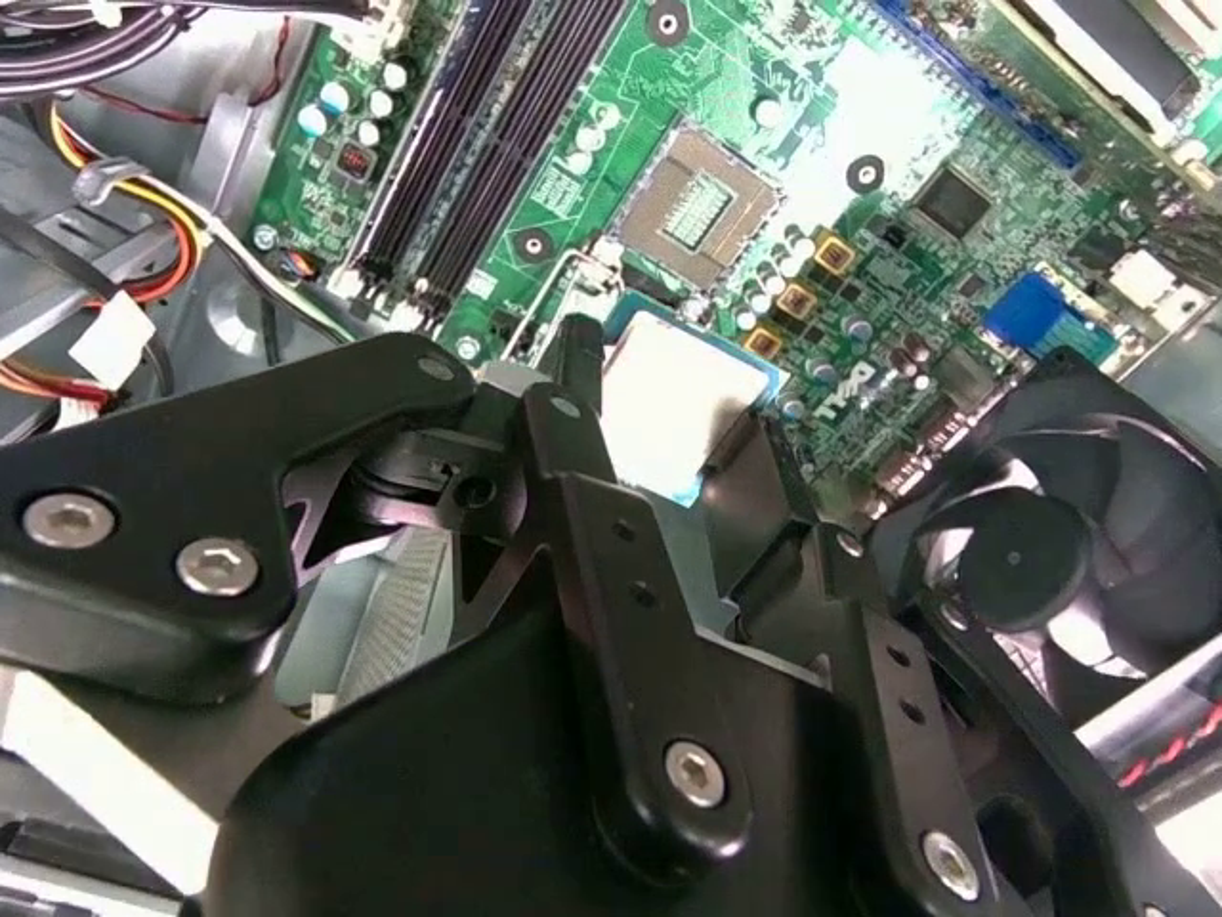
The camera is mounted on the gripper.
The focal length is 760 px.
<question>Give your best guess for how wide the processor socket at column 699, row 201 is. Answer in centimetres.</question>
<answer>3.9 centimetres</answer>
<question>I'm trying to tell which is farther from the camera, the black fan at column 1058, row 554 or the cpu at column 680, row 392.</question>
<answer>the black fan</answer>
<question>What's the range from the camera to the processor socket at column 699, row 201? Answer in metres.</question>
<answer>0.234 metres</answer>
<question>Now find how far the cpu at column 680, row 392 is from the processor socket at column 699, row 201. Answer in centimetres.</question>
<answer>10.6 centimetres</answer>
